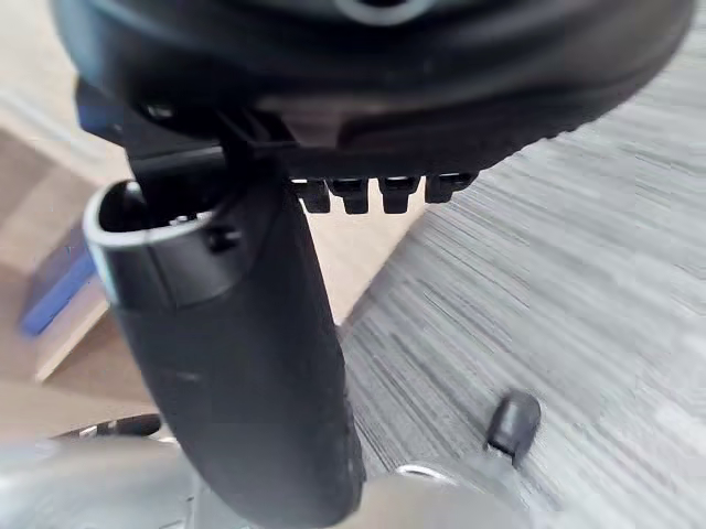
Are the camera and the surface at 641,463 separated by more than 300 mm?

Yes.

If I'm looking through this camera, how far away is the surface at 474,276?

Approximately 771 mm.

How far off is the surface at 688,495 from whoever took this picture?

The camera is 452 mm from the surface at 688,495.

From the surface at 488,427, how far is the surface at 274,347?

It comes to 675 mm.

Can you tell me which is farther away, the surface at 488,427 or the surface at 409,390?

The surface at 409,390 is further away.

